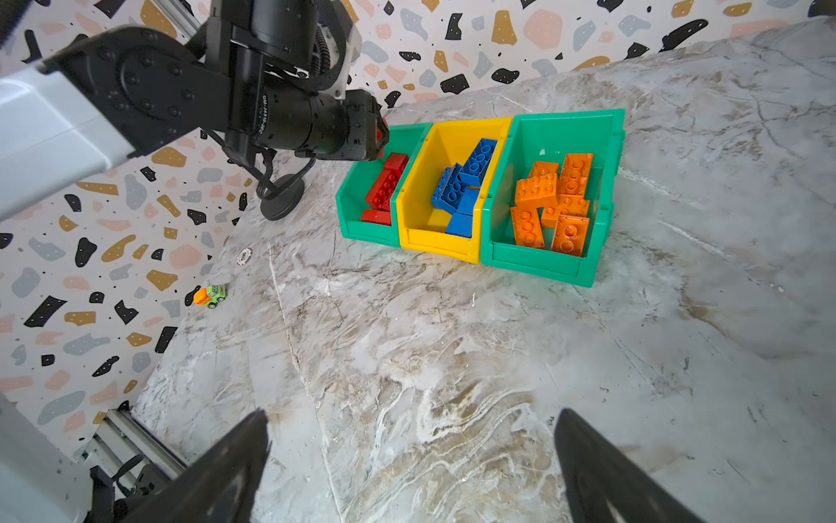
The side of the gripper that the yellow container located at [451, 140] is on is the right.
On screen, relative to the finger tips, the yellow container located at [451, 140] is higher.
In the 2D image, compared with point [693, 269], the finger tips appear lower.
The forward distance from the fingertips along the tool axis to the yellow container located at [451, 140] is 16.2 in.
